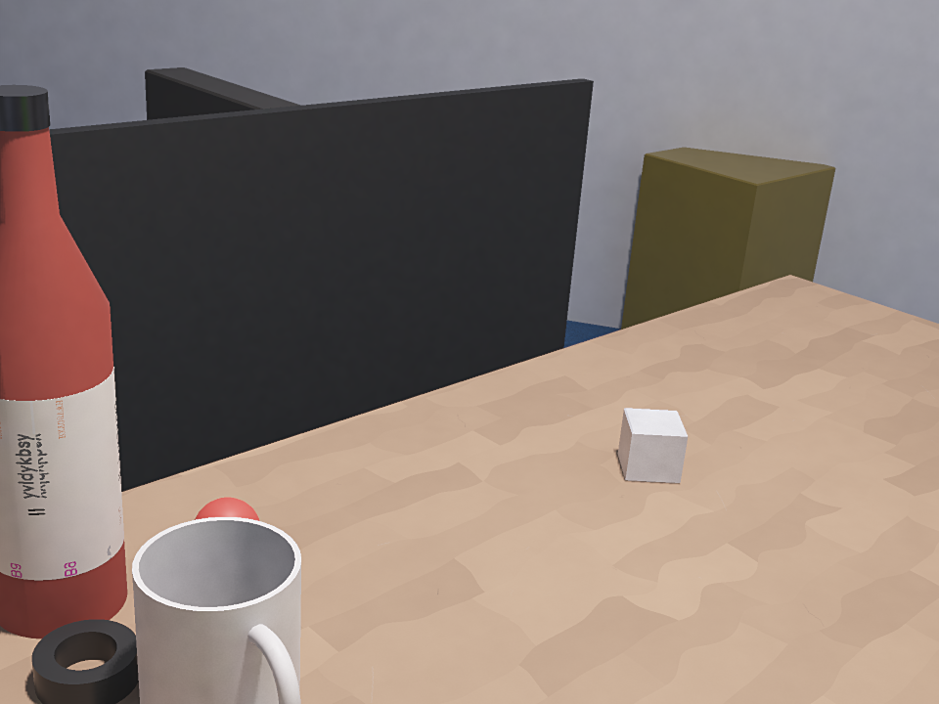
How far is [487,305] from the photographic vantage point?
151.0 cm

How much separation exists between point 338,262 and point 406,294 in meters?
0.123

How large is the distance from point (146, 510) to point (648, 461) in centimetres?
36.5

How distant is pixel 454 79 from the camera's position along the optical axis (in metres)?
3.483

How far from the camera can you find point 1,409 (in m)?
0.574

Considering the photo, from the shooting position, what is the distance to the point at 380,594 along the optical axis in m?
0.691

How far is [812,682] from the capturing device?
0.642 metres

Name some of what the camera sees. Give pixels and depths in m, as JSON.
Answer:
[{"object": "bottle", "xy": [52, 399], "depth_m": 0.576}, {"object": "block", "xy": [651, 446], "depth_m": 0.832}]

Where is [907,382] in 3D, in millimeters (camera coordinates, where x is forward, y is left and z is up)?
(1057, -415, -29)

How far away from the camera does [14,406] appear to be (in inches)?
22.56

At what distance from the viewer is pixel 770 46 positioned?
320.8 cm

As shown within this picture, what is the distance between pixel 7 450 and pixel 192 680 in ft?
0.527

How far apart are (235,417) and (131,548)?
0.562 meters

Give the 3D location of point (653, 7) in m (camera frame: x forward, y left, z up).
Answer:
(3.251, -0.538, 1.006)

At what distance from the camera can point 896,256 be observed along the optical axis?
10.933 ft

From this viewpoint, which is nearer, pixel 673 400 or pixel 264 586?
pixel 264 586

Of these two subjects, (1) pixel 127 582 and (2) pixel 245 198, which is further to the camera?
(2) pixel 245 198

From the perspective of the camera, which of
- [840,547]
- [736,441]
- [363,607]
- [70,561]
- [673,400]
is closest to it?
[70,561]
